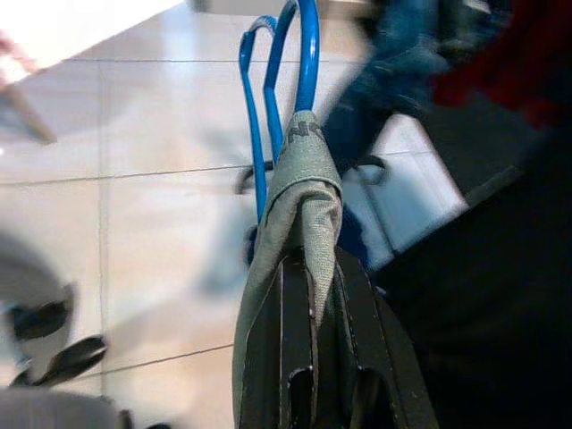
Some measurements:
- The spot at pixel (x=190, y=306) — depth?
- 96.8 centimeters
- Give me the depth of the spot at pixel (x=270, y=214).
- 10.1 centimeters
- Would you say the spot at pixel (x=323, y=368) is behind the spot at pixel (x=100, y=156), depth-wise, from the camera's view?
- No
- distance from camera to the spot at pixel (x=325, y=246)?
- 8.4 centimeters
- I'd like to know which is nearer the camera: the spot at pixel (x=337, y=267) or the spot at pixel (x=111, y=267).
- The spot at pixel (x=337, y=267)
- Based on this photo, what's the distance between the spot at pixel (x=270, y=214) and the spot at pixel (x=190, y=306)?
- 93.9 centimeters
